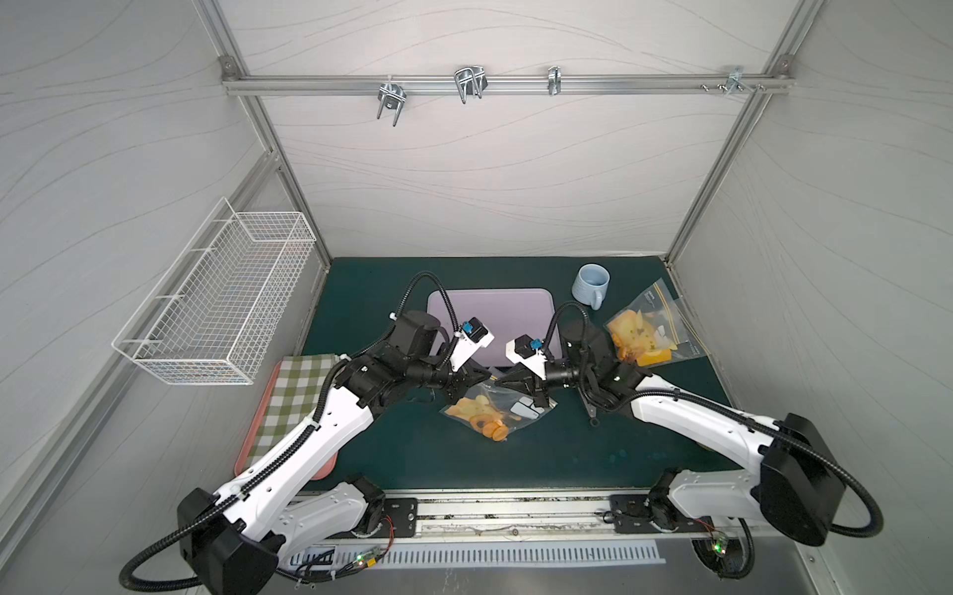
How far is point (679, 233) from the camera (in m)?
1.19
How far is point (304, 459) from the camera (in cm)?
43.2
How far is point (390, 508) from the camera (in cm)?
75.8
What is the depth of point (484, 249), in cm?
125.6
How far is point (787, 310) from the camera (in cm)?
80.7
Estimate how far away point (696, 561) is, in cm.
71.1
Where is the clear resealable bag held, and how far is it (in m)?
(671, 335), 0.853 m
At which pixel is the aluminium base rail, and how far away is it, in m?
(516, 513), 0.769 m
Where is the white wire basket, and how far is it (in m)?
(215, 314), 0.698 m
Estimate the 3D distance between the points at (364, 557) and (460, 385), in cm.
41.0
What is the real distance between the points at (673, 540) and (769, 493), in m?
0.38
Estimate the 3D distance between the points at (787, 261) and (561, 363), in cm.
58.5
